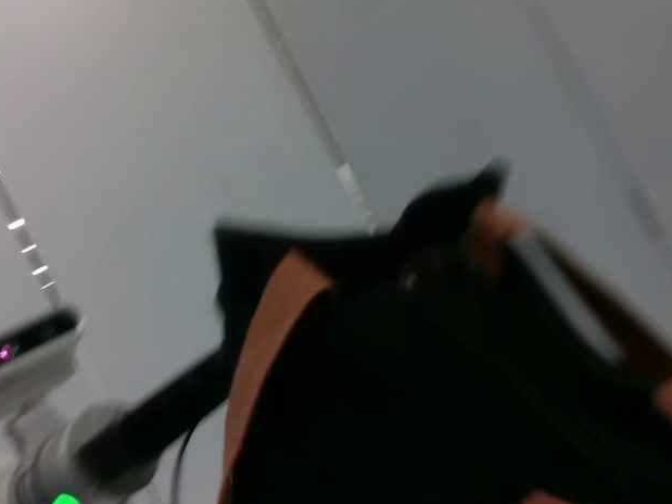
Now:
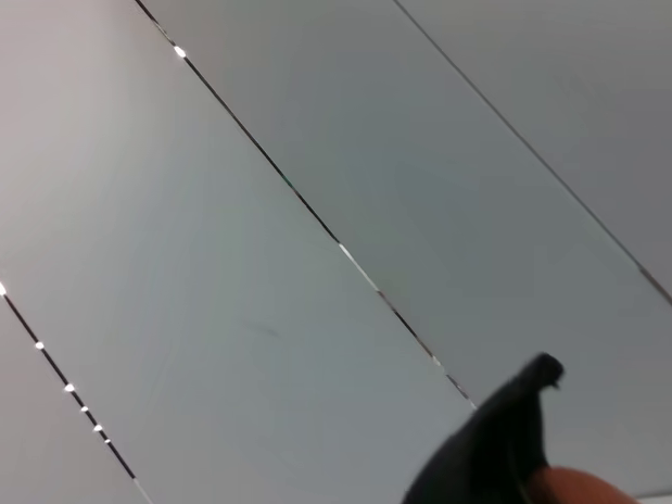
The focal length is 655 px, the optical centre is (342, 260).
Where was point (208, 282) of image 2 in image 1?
[164, 118]
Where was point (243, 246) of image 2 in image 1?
[209, 89]
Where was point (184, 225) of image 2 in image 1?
[150, 49]
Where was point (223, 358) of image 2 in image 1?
[162, 200]
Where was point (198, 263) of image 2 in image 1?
[156, 94]
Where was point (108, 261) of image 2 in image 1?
[59, 65]
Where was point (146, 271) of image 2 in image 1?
[98, 87]
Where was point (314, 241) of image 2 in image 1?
[285, 106]
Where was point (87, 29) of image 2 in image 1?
out of view
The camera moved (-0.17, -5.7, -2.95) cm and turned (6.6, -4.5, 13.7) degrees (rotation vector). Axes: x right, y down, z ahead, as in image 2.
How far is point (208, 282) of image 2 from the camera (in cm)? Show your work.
Match in image 1: (164, 118)
Lens distortion: small
Without the rotation = (164, 118) rotated by (-6.6, 4.5, -13.7) degrees = (201, 235)
Parallax in y = 235 - 282 = -47 px
Pixels from centre = 235 - 260 = -25 px
Depth = (focal length · move down - pixels from centre · move ahead) / parallax = (655 · (-5.7) - (-25) · (-2.95)) / (-47) = (-3733.5 - 73.75) / (-47) = -3807.25 / (-47) = 81.0 cm
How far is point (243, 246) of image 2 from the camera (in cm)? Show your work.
Match in image 1: (209, 89)
Lens distortion: small
Without the rotation = (209, 89) rotated by (-6.6, 4.5, -13.7) degrees = (237, 198)
Parallax in y = 198 - 246 = -48 px
Pixels from centre = 198 - 260 = -62 px
Depth = (focal length · move down - pixels from centre · move ahead) / parallax = (655 · (-5.7) - (-62) · (-2.95)) / (-48) = (-3733.5 - 182.9) / (-48) = -3916.4 / (-48) = 81.6 cm
